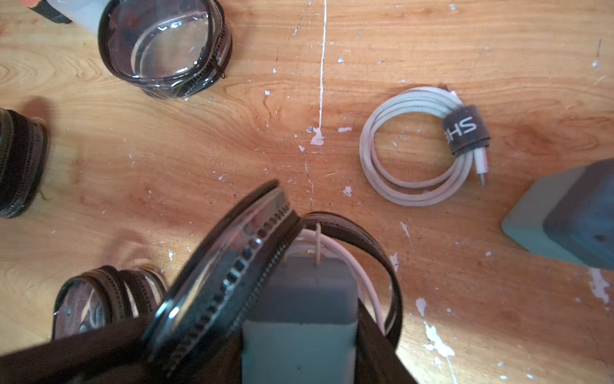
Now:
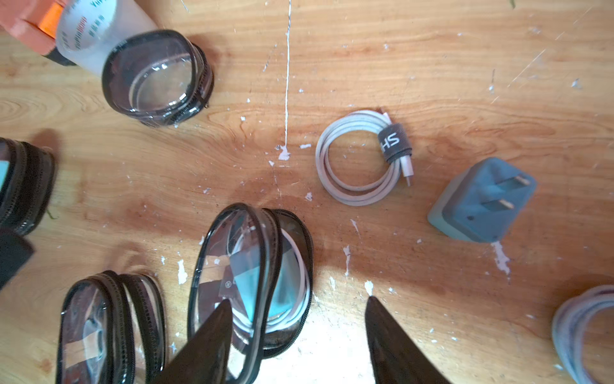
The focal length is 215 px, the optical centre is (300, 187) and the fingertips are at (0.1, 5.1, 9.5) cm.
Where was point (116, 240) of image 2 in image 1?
[116, 229]
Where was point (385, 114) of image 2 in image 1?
[452, 93]
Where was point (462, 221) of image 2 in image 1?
[584, 241]
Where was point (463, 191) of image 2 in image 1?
[586, 201]
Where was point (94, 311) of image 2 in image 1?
[90, 313]
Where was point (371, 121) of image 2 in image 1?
[435, 100]
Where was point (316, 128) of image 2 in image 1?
[358, 107]
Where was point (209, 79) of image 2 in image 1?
[227, 43]
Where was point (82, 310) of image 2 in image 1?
[78, 310]
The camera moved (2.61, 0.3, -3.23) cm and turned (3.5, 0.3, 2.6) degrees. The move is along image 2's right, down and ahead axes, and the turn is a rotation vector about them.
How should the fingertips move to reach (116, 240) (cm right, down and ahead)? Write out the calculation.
Same point in image 1: (116, 229)
Lens distortion: small, but non-square pixels can throw off triangulation
Depth by eye ≈ 22.6 cm
Right of the camera ≈ -19.4 cm
Down from the camera ≈ 5.2 cm
From the fingertips = (right, down, depth) − fingertips = (-19.4, 5.2, 22.6) − (0.1, 5.1, 9.5) = (-19.5, 0.1, 13.1) cm
Is that point where the fingertips would close? no
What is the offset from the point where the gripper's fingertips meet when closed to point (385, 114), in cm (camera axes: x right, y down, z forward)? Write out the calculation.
Same point in image 1: (452, 93)
Lens distortion: small
Without the rotation = (452, 93) rotated by (-3.5, -0.3, -2.6) degrees = (443, 102)
Parallax in x = 443 − 385 = 58 px
Pixels from centre = 443 − 300 = 143 px
Depth = (focal length × move right − pixels from centre × move ahead) ÷ parallax = (215 × 2.61 − 143 × (-3.23)) ÷ 58 = (561.15 − (-461.89)) ÷ 58 = 1023.04 ÷ 58 = 17.6 cm
Right of the camera ≈ 7.0 cm
Down from the camera ≈ -5.6 cm
From the fingertips = (right, down, depth) − fingertips = (7.0, -5.6, 17.6) − (0.1, 5.1, 9.5) = (6.9, -10.7, 8.1) cm
Is that point where the fingertips would close? no
